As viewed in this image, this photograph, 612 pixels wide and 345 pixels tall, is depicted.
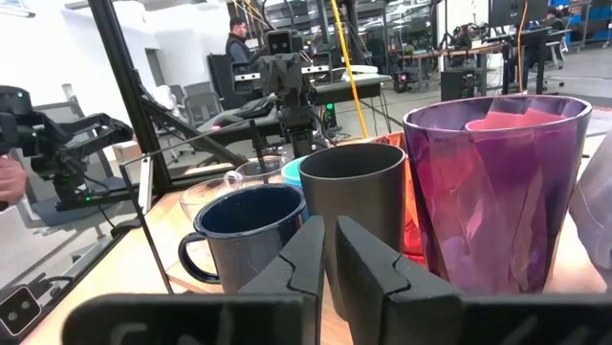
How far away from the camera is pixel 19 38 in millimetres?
3361

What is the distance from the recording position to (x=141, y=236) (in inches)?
22.59

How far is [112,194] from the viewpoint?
79.4 centimetres

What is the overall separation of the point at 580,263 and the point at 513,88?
5.349 metres

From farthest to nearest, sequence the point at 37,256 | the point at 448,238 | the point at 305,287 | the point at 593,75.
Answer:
1. the point at 593,75
2. the point at 37,256
3. the point at 448,238
4. the point at 305,287

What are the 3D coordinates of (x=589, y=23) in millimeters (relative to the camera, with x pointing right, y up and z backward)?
(5025, 2656, -5435)

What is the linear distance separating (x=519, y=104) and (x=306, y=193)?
0.155 metres

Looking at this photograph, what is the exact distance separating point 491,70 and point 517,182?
5941 millimetres

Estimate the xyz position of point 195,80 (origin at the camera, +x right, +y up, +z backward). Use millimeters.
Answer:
(-1595, 1401, -4585)

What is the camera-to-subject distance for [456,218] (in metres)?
0.183

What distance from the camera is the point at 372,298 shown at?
0.072 m

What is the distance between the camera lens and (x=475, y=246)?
185 millimetres

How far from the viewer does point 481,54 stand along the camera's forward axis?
498.7 centimetres

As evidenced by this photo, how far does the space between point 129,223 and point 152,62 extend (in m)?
4.504

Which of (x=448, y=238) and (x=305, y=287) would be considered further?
(x=448, y=238)

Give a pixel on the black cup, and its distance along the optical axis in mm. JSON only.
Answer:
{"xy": [359, 207], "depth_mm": 202}

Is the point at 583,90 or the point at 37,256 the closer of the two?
the point at 37,256

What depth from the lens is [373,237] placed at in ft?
0.286
